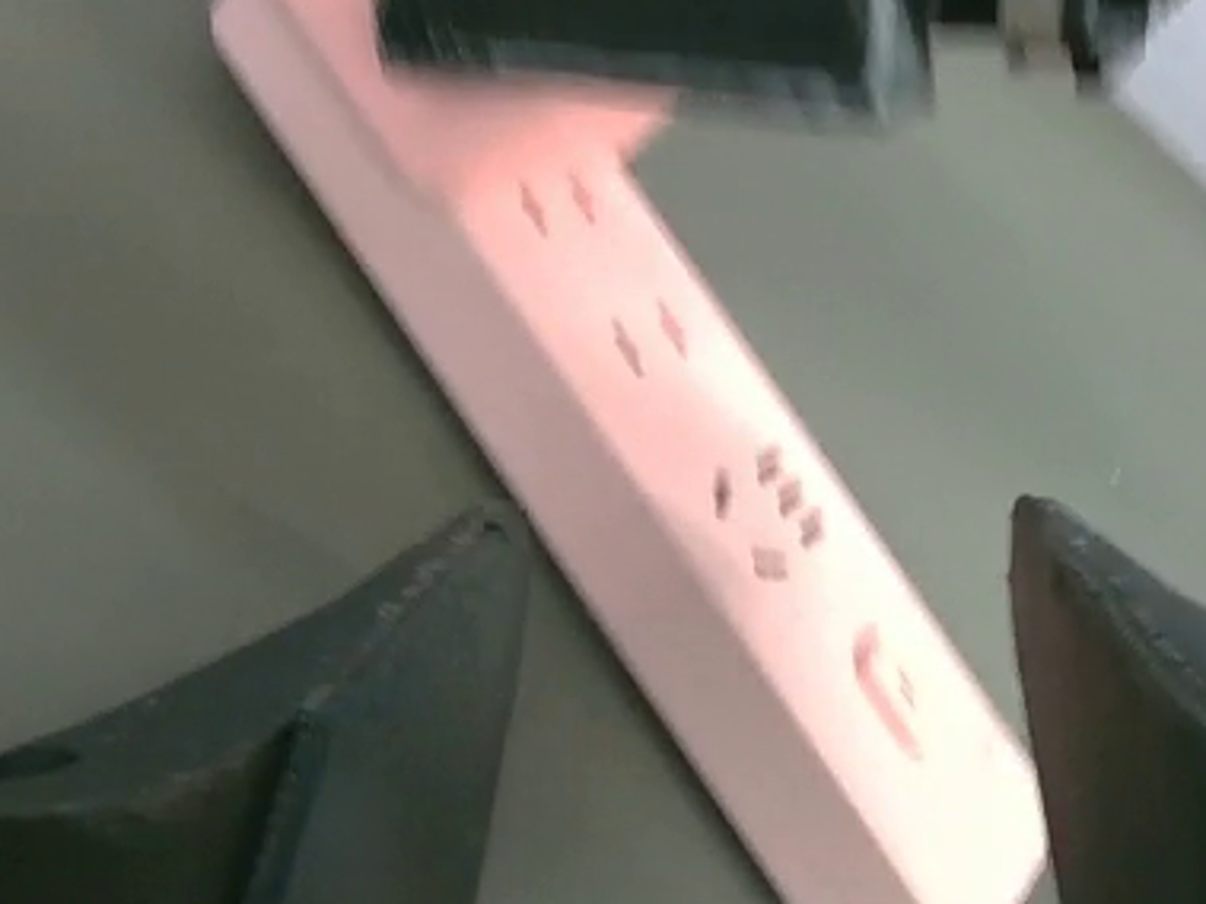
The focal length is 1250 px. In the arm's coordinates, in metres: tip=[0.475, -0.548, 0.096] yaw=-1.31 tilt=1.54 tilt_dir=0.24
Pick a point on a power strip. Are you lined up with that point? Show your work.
Power strip: at (679, 415)
Spot straight below the gripper: (533, 708)
Gap right in the picture ≈ 0.003 m
Gap up in the picture ≈ 0.035 m
Picture right, in the arm's axes = (cos(yaw), sin(yaw)) = (cos(-1.31), sin(-1.31)) = (0.258, -0.966)
Picture up, in the arm's axes = (-sin(yaw), cos(yaw)) = (0.966, 0.258)
Move = gap right × picture right + gap up × picture up = 0.003 × (0.258, -0.966) + 0.035 × (0.966, 0.258) = (0.035, 0.006) m
New position = tip + move = (0.475, -0.548) + (0.035, 0.006) = (0.510, -0.542) m
Length of the move = √(0.035² + 0.006²) = 0.036 m
Lined up (within 0.02 m)? 0.036 ≥ 0.02, so no
